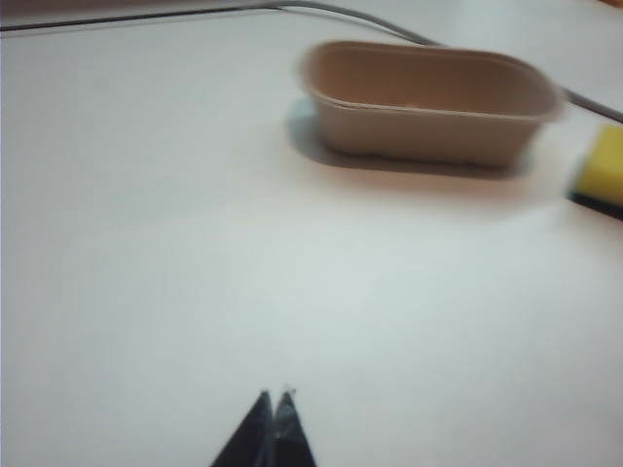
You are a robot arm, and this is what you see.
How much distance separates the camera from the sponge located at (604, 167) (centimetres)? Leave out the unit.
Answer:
28.5
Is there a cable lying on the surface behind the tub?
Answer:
Yes, there is
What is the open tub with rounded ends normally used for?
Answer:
Holding small items
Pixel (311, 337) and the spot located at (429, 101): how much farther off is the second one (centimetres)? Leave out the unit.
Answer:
15.6
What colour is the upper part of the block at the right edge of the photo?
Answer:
The upper part of the block is yellow.
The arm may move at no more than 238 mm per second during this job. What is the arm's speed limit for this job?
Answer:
238 mm per second
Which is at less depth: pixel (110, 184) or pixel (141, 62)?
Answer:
pixel (110, 184)
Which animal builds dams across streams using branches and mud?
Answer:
Beavers build dams across streams using branches and mud.
